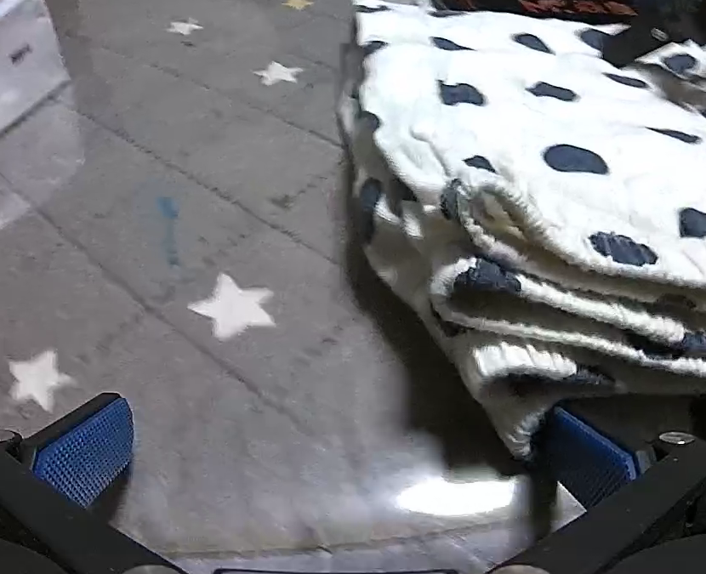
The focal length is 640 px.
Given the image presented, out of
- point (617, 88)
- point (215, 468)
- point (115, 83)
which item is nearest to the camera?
point (215, 468)

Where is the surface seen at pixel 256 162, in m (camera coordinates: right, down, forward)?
(-0.038, -0.049, 0.246)

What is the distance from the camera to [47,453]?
0.10 meters

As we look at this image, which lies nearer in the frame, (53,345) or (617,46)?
(53,345)

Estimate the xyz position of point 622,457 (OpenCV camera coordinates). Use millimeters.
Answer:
(46, 30, 100)

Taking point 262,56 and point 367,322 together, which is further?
point 262,56

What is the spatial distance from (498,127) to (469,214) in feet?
0.21

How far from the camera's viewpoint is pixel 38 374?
0.567 feet

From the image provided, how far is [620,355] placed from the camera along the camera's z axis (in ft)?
0.43

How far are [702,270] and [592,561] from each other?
0.10m

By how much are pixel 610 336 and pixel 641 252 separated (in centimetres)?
2.1

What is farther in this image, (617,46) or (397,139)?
(617,46)

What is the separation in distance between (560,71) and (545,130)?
0.07m

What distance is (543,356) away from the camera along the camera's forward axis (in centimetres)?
13.3

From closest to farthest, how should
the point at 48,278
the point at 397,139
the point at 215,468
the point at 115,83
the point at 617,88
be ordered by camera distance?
the point at 215,468 < the point at 397,139 < the point at 48,278 < the point at 617,88 < the point at 115,83

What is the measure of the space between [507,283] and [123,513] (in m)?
0.11

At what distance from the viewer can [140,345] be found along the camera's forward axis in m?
0.18

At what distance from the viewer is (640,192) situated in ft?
0.55

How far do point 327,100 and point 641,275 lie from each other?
0.617 feet

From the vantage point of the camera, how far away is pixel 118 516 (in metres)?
0.14

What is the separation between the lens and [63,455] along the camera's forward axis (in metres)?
0.10

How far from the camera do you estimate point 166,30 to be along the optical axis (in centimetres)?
35.0

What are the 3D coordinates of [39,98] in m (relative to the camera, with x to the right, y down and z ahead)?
(-0.161, -0.095, 0.287)
